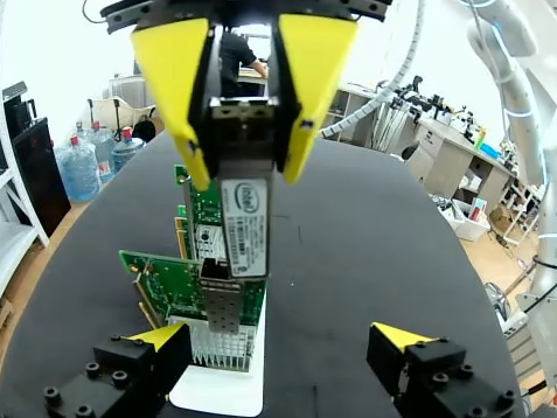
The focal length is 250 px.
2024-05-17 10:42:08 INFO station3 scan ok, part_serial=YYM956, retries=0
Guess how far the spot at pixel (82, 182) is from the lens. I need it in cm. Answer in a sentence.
The estimated depth of the spot at pixel (82, 182) from the camera is 132.7 centimeters.
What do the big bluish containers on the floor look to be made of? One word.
plastic
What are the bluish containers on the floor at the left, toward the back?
large water bottles
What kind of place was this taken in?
It looks like a cluttered lab or workshop with desks and equipment around a dark table.
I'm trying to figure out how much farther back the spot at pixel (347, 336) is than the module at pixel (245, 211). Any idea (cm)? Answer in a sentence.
Seen from the camera, the spot at pixel (347, 336) lies further off than the module at pixel (245, 211) by about 16.2 centimeters.
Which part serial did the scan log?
YYM956
